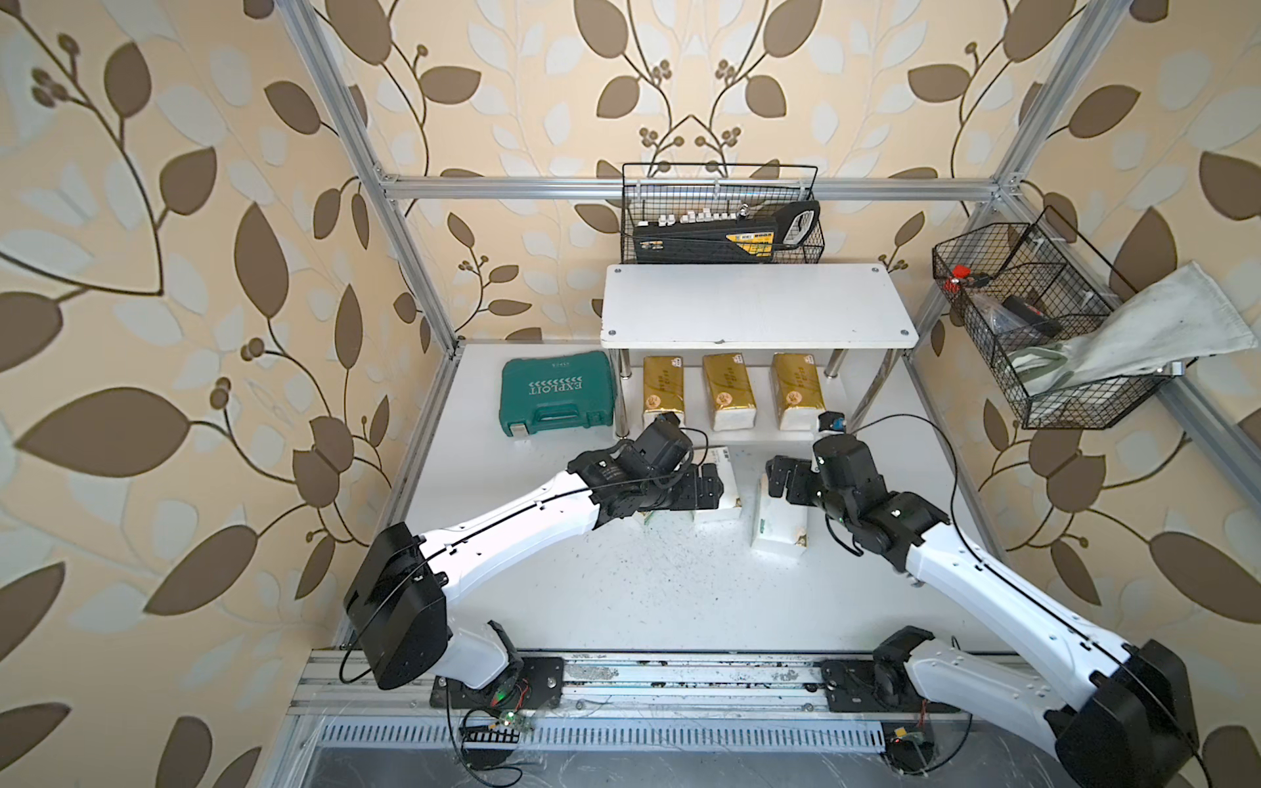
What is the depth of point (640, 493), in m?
0.575
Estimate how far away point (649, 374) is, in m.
1.008
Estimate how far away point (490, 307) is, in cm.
119.0
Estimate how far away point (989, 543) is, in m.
0.947
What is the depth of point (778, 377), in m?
1.001
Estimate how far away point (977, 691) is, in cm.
54.2
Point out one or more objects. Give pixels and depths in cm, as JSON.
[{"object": "green plastic tool case", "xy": [541, 393], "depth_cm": 106.6}, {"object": "side black wire basket", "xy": [990, 280], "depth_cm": 90.4}]
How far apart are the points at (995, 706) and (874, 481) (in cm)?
26.0
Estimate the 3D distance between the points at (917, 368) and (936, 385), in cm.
6.2
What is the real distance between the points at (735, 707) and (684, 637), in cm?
12.3
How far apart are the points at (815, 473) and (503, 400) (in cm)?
66.4
